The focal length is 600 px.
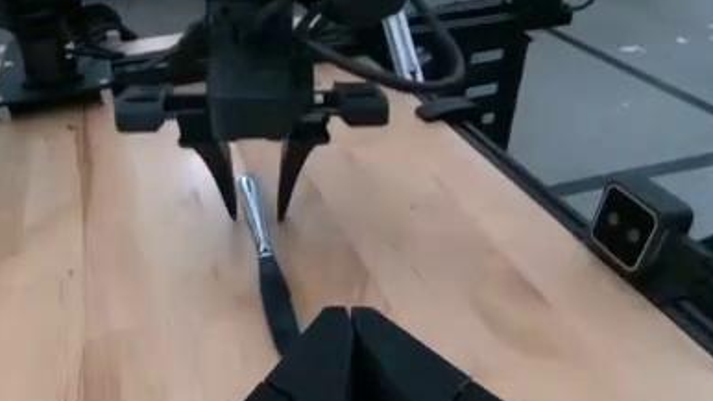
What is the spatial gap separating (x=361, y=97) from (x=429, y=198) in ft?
0.372

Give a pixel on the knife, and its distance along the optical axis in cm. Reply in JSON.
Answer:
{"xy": [263, 257], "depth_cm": 41.6}

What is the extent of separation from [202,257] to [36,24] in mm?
354

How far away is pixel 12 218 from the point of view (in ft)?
1.507

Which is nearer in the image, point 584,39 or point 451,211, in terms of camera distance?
point 451,211

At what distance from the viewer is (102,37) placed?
0.737m

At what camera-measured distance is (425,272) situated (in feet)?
1.341

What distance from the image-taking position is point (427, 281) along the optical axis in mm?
402

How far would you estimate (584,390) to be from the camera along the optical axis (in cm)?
32.8

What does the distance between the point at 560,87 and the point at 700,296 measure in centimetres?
256.1

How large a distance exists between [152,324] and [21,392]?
0.084 m

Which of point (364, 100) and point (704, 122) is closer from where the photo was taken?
point (364, 100)

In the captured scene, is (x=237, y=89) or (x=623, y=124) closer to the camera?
(x=237, y=89)

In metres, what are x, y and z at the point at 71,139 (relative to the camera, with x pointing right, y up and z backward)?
(-0.285, 0.061, -0.575)

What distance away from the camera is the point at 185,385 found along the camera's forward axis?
0.324 m

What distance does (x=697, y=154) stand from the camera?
7.458 feet

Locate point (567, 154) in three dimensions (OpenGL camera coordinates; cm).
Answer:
(76.2, 16.4, -227.2)

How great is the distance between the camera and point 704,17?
11.715ft
